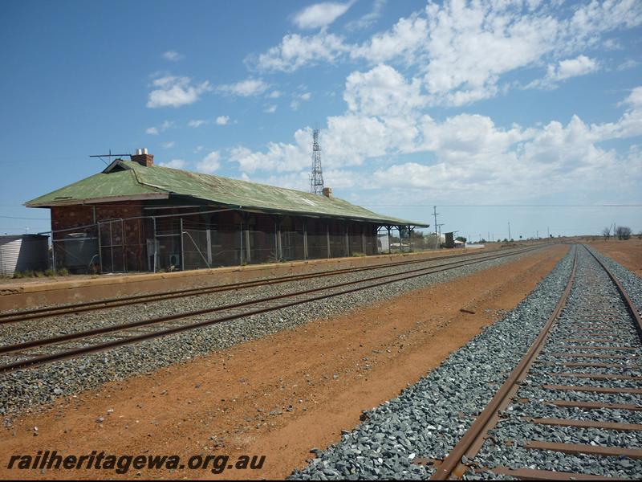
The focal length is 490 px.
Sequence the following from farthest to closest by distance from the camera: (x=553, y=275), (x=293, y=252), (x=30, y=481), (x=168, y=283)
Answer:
(x=293, y=252), (x=553, y=275), (x=168, y=283), (x=30, y=481)

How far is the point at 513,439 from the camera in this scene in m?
4.47

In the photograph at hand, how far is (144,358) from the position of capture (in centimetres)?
758

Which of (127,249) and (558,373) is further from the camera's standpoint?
(127,249)

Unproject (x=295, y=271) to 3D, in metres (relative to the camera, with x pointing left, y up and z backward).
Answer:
(1.38, -1.65, -26.88)

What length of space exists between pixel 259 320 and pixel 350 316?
2280 millimetres

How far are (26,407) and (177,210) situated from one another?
2088 cm

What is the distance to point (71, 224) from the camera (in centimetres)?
2656

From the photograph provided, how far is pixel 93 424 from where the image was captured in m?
5.14

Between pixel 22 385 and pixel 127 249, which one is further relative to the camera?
pixel 127 249

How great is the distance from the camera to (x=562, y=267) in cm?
2967

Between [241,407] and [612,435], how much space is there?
3737 mm

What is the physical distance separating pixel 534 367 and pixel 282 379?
355 centimetres

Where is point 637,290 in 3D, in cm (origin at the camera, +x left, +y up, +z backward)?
(-1050, -164, -1630)

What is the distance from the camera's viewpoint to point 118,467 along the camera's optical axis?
4.19 m

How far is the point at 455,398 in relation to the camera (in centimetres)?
568

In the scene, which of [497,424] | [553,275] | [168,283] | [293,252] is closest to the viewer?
[497,424]

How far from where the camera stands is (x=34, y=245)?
990 inches

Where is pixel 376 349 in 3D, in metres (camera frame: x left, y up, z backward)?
(-0.96, -1.86, -8.47)

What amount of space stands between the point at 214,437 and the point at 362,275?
1900 cm

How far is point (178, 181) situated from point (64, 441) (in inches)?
1065

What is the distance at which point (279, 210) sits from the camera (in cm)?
2838
